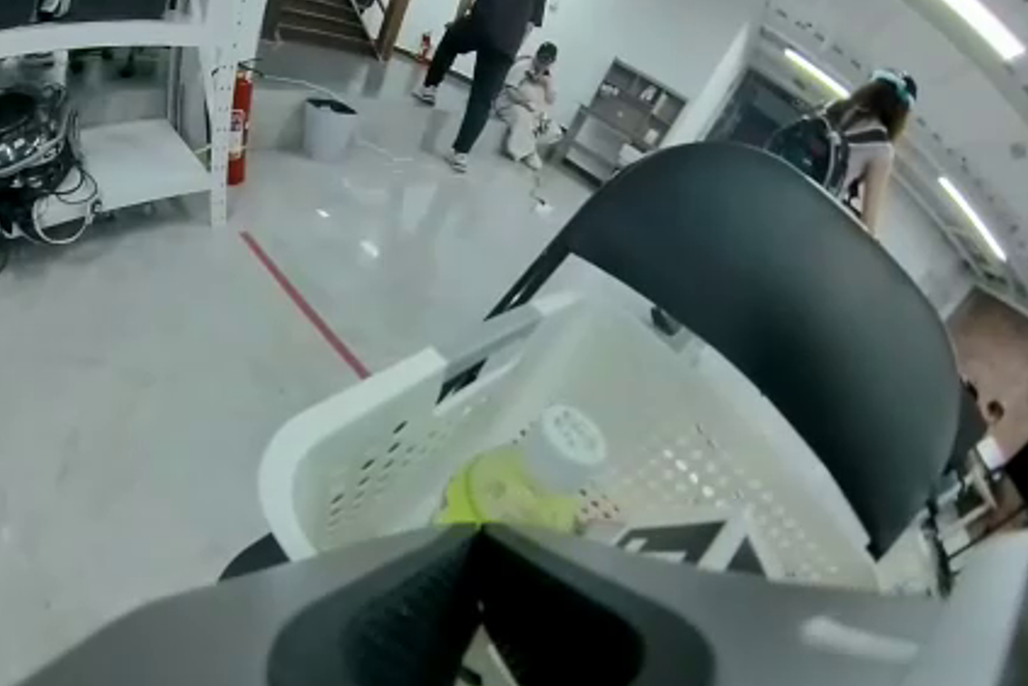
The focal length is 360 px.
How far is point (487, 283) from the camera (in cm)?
141.6
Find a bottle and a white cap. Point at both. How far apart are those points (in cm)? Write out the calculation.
Bottle: at (518, 482), depth ≈ 14.2 cm
White cap: at (562, 448), depth ≈ 12.6 cm
Gap in the image plane ≈ 2.3 cm
Depth gap = 14.2 − 12.6 = 1.6 cm
Distance = √(gap in the image plane² + depth gap²) = √(2.3² + 1.6²) = 2.8 cm
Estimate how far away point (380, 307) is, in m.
1.081
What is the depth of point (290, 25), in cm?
245.5
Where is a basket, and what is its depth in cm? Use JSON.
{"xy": [701, 448], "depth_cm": 24.3}
